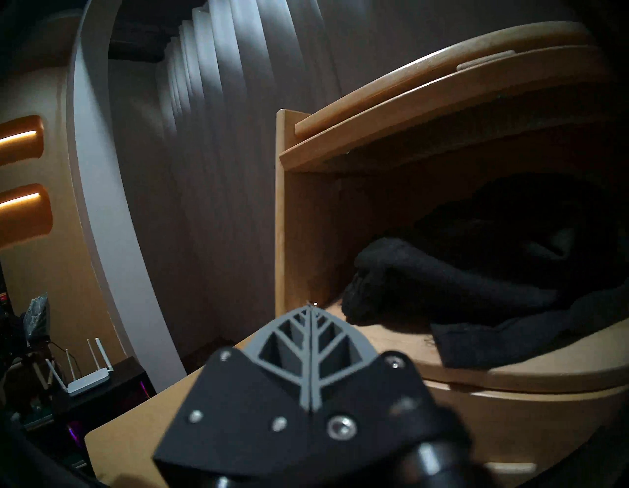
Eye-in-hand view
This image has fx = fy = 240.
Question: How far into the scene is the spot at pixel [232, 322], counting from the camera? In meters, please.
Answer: 2.100 m.

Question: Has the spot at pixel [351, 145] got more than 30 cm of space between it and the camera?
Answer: No.

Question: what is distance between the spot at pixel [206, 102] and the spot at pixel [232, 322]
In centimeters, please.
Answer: 178.8 cm.

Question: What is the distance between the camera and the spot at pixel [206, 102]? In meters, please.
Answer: 1.579 m.

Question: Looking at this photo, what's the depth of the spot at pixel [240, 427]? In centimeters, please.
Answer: 5.1 cm.

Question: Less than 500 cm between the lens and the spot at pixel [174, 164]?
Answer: Yes.

